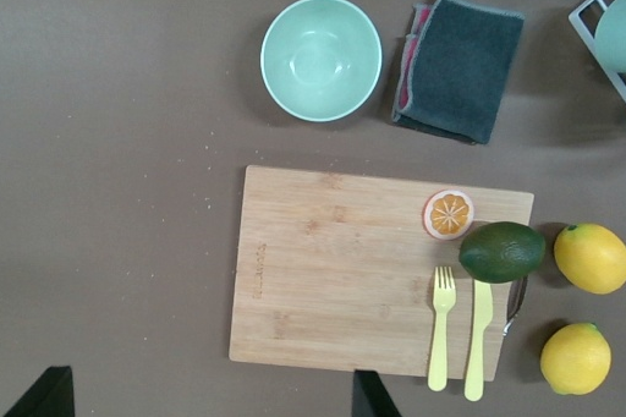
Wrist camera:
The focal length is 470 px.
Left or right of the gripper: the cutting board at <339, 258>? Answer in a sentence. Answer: To bring the tool in line with the cutting board at <339, 258>, nudge it right.
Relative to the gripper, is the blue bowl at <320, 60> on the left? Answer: No
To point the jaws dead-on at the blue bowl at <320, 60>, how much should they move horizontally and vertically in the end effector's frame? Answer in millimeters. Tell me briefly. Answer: Go 92 mm to the right and 177 mm up.
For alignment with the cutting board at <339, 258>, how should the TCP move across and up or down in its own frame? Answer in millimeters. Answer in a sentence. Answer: The gripper should go 119 mm to the right and 42 mm down.
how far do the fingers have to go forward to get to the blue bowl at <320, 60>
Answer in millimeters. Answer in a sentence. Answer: Along the gripper's pointing direction, the blue bowl at <320, 60> lies ahead of the fingertips by 364 mm.
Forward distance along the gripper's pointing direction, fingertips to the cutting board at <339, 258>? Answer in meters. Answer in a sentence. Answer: Along the tool axis, the cutting board at <339, 258> sits beyond the tool tip by 0.381 m.
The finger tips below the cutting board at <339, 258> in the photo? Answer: Yes.
